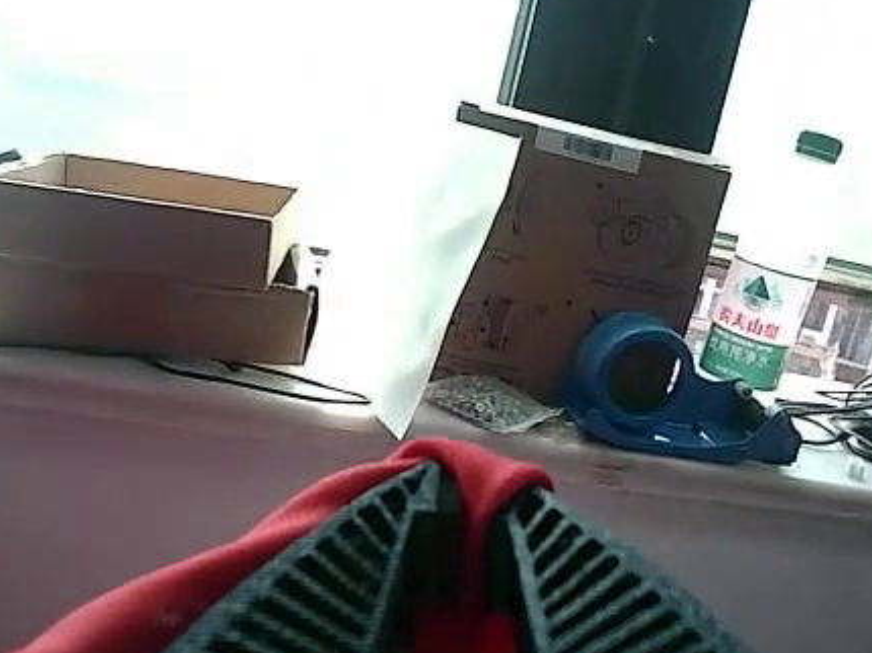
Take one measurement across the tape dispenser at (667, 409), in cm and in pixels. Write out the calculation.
Actual span ≈ 12.8 cm
Edge pixels: (580, 345), (737, 461)
Span in pixels = √((737 - 580)² + (461 - 345)²) = 195 px
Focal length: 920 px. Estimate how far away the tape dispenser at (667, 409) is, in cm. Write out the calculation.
Depth = focal length × actual span / span in pixels = 920 × 12.8 / 195 = 60.4 cm
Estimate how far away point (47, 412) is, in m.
0.529
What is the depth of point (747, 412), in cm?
63.3
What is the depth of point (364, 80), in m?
0.805
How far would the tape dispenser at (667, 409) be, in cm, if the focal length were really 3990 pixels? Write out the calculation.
Depth = focal length × actual span / span in pixels = 3990 × 12.8 / 195 = 261.9 cm
